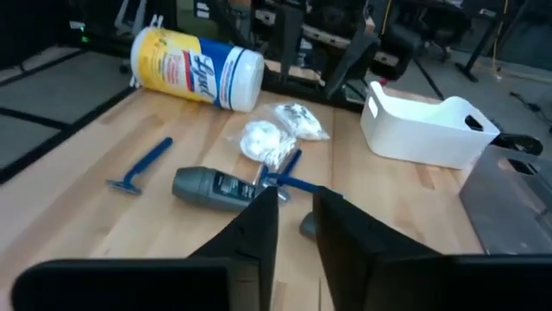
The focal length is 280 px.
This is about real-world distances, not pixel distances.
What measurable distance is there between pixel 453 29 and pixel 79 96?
407.9cm

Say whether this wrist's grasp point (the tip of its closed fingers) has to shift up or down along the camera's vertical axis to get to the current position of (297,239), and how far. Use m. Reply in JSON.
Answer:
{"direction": "down", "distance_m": 0.080}

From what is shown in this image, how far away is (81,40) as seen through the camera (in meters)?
0.64

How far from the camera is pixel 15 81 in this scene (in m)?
1.98

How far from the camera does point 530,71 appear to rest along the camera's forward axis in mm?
3729

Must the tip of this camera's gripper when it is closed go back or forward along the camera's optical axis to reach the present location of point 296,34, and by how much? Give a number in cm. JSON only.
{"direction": "forward", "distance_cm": 18.5}

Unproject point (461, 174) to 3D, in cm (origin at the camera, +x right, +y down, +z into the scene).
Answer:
(32.1, 3.6, 47.5)

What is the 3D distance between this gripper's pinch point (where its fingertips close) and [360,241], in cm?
4.5

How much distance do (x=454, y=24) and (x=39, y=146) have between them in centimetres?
429.4

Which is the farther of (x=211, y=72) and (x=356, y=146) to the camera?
(x=356, y=146)

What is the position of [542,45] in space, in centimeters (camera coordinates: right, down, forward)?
(344.1, -137.0, 356.0)

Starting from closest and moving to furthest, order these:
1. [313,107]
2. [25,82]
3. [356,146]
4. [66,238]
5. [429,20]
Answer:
[66,238]
[356,146]
[313,107]
[25,82]
[429,20]

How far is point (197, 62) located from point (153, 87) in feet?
0.35

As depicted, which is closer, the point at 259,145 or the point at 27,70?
the point at 259,145

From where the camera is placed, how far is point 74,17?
606 mm

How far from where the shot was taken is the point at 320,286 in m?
0.28

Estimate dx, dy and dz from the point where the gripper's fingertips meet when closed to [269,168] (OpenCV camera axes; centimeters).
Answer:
(-1.6, 0.3, 29.1)

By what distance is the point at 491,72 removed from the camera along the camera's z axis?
12.131 ft

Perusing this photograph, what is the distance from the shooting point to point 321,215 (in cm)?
9.4

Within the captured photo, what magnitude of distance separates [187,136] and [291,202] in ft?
0.64

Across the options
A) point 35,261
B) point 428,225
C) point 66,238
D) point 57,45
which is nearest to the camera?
point 35,261

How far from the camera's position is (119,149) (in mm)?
387

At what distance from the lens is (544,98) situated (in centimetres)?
341.9

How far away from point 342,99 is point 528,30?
4427 millimetres

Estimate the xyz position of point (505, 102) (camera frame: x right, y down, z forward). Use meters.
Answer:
(2.627, -0.571, 3.141)

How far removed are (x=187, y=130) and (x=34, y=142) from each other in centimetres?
160.3

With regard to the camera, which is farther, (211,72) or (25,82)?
(25,82)
